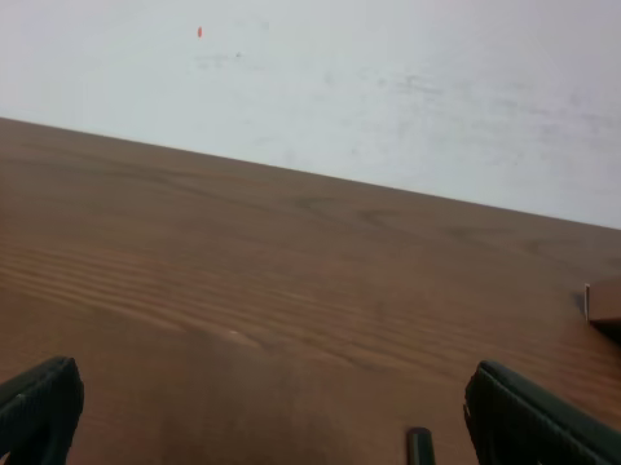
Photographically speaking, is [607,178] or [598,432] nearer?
[598,432]

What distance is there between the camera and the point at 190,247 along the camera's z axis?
0.43m

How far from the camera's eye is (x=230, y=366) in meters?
0.31

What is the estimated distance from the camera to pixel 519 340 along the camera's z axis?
391 mm

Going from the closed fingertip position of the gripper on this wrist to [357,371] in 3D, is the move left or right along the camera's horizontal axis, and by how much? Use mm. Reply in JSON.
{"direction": "right", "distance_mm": 45}

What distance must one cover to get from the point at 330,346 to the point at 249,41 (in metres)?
0.42

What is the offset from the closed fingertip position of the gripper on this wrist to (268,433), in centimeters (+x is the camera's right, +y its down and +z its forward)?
(-1.7, 9.5, 17.1)

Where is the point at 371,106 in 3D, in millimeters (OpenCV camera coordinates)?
(83, -174, 590)

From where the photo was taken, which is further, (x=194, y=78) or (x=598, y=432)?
(x=194, y=78)

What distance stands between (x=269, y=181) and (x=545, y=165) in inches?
15.04

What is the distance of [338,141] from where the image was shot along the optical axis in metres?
0.62

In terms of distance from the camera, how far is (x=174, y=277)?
1.250 ft

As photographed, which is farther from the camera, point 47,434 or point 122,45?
point 122,45

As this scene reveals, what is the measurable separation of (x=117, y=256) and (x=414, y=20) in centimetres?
45.0

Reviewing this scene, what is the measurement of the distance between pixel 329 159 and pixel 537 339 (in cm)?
35.9

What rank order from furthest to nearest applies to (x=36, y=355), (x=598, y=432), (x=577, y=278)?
(x=577, y=278), (x=36, y=355), (x=598, y=432)

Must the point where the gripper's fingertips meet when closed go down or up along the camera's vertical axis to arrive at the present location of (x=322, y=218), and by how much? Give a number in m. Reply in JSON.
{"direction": "up", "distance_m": 0.051}

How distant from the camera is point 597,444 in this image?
0.07m

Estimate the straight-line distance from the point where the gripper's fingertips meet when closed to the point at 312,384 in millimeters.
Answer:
226

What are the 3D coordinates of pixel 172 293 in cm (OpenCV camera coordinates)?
(-12.2, 5.4, 36.1)

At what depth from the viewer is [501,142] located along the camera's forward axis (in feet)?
1.96

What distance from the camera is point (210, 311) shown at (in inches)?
13.80

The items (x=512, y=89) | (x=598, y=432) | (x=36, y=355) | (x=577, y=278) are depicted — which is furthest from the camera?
(x=512, y=89)

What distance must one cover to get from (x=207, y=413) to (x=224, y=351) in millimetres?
55

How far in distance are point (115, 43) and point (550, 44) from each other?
0.57 m

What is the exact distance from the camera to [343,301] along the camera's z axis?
0.39 metres

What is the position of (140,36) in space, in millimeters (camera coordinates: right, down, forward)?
(-239, -275, 567)
